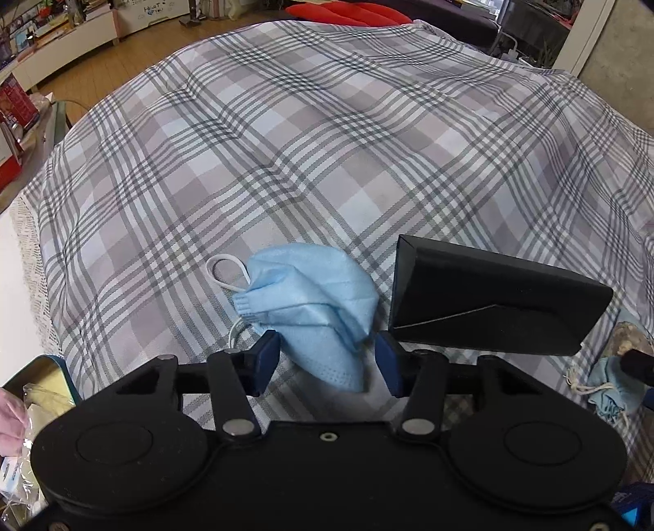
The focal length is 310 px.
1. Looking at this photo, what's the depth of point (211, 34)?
About 130.5 cm
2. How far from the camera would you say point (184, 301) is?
About 17.2 cm
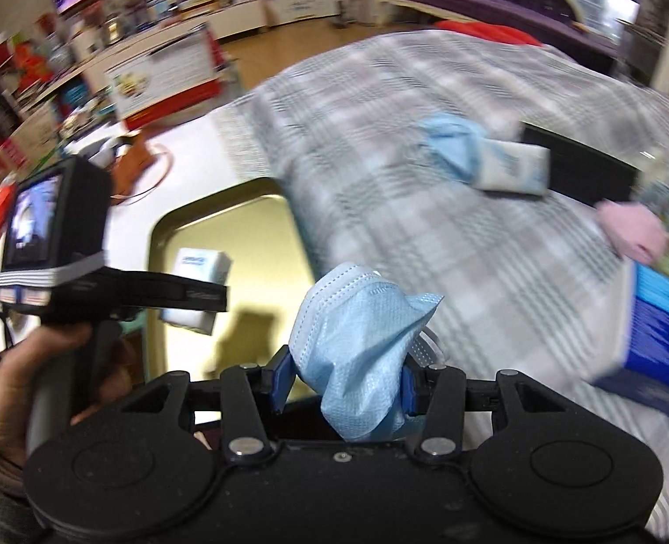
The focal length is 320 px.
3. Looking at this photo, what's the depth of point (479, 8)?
About 104.9 cm
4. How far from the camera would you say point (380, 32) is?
About 171.7 cm
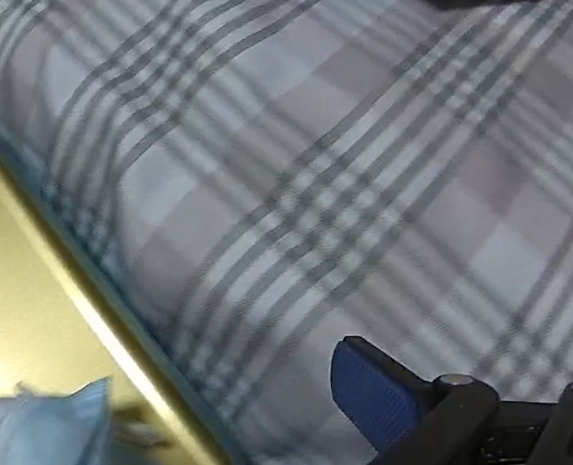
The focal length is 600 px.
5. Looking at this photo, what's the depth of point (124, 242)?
About 22.9 cm
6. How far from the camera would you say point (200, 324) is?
About 21.8 cm
